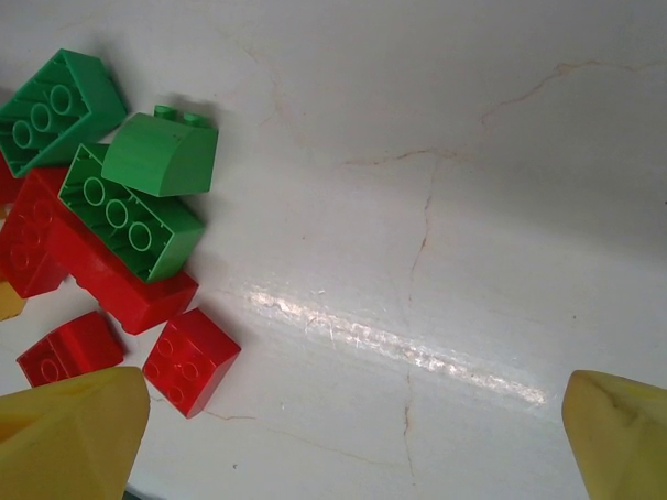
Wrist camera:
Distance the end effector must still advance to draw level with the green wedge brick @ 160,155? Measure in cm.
9.7
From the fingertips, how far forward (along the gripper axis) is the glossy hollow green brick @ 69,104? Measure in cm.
12.5
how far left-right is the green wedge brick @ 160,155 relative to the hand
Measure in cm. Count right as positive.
-7.8
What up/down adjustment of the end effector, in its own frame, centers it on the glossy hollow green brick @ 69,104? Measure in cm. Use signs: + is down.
-3.9
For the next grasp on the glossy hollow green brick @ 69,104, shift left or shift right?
left
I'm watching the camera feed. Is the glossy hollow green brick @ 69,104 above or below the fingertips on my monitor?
above
